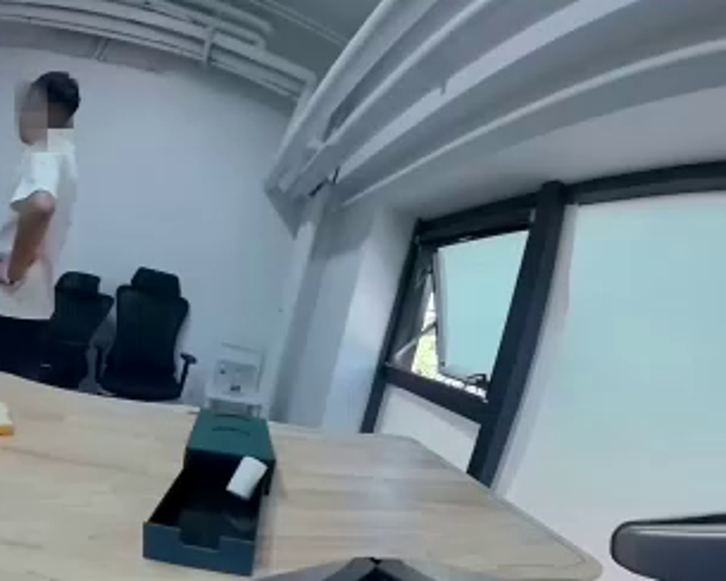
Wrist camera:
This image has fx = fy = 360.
> Guess how far pixel [129, 363] is from the lens. In feet, please. Leave out the unit.
7.4
> Give me the range from the camera to pixel [196, 234]. In feet, please. Leave out the unit.
8.9
> how far is it pixel [455, 315] to pixel [320, 217]
In feet, please. Leave out the unit.
3.9
> With pixel [389, 508] as zero, what's the depth of pixel [320, 217]? In feet, please. Leave out the unit.
6.6
> Need depth of pixel [396, 363] from the camera. In feet, please. Leave out the unit.
6.7
> I'd like the distance from the camera to pixel [439, 270]. In feet, please. Leave out the unit.
7.0
